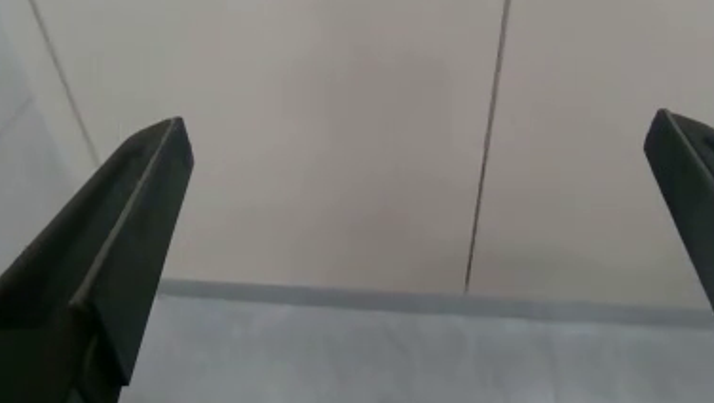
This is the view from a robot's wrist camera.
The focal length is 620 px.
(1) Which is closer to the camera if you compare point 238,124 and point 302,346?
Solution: point 238,124
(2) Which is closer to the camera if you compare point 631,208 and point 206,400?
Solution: point 631,208
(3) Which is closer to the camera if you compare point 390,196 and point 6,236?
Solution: point 6,236
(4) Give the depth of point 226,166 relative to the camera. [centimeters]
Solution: 65.3
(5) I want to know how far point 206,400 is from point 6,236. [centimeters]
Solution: 36.9
